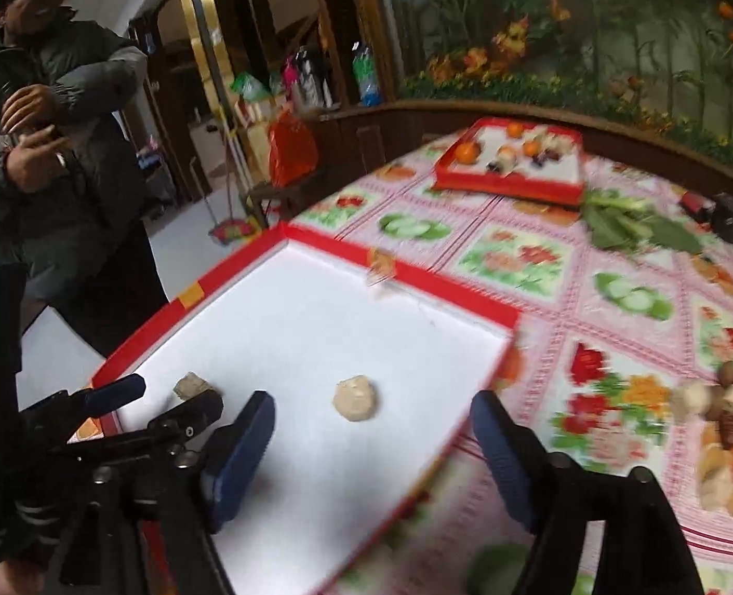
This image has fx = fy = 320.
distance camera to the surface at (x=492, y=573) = 10.4 cm
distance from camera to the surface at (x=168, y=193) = 316.1 cm
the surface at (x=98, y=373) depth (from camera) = 21.5 cm
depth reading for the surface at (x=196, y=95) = 350.0 cm
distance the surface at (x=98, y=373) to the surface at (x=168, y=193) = 386.6 cm
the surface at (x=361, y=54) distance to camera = 111.7 cm
